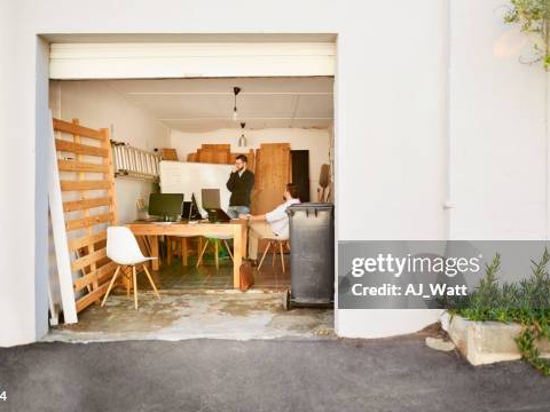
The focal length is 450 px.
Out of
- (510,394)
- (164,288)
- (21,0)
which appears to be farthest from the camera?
(164,288)

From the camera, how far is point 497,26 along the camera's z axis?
3965mm

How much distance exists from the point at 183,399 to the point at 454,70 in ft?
11.4

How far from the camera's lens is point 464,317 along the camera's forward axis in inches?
144

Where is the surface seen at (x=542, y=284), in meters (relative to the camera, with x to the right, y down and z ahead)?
(2.26, 0.66, 3.83)

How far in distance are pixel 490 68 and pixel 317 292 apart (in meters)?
2.72

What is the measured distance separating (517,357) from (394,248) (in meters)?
1.25

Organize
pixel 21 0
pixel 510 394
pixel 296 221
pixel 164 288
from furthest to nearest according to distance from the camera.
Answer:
pixel 164 288 → pixel 296 221 → pixel 21 0 → pixel 510 394

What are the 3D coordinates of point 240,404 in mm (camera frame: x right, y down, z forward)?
(-237, 1349, 3072)

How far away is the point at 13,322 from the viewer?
12.8 ft

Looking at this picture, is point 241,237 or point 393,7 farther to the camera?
point 241,237

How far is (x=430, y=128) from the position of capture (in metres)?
4.04

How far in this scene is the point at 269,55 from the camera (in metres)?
4.22

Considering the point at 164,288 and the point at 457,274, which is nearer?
the point at 457,274

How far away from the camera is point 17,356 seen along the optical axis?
369 cm

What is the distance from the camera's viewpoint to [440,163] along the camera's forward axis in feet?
13.3

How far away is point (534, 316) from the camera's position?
345 centimetres

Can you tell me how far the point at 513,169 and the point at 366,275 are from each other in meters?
1.60

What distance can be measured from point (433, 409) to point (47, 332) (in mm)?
3360

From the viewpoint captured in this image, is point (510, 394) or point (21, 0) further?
point (21, 0)

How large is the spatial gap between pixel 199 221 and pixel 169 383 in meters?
3.52

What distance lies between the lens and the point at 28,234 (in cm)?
392

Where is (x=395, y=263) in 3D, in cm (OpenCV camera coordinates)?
(110, 53, 411)
